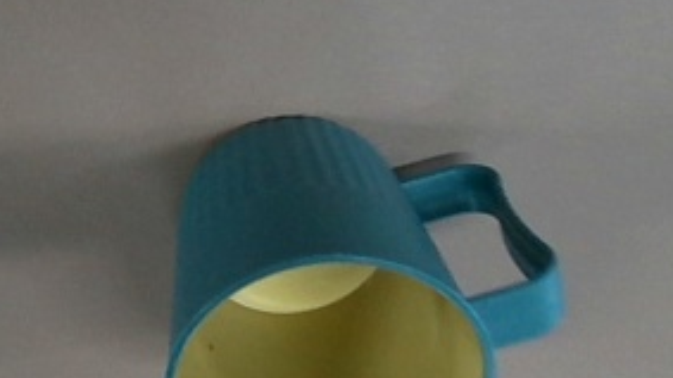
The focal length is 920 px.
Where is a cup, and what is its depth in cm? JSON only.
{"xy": [331, 374], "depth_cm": 29.0}
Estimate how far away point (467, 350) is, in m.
0.235
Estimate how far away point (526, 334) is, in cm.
23.7
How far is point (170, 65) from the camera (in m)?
0.281
